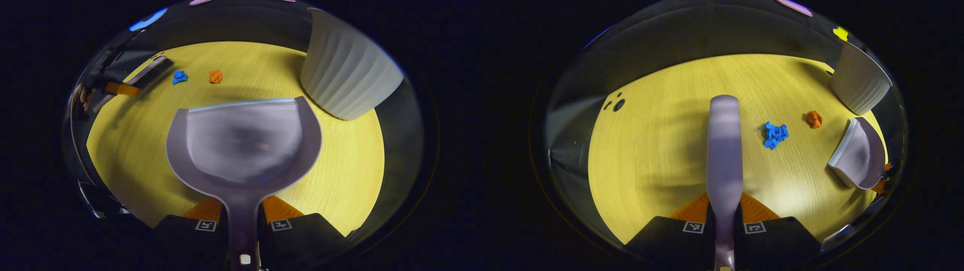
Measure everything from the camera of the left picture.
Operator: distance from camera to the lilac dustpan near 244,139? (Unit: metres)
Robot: Its depth is about 0.165 m.
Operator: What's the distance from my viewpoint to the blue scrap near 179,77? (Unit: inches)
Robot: The camera is 9.4 in from the blue scrap near 179,77.
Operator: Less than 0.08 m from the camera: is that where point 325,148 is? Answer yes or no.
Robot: no
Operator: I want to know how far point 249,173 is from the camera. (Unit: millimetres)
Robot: Looks like 150 mm.
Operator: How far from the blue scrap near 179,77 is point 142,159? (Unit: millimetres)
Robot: Somewhere around 236 mm.
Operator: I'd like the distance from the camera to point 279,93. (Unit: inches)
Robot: Estimated at 8.6 in.
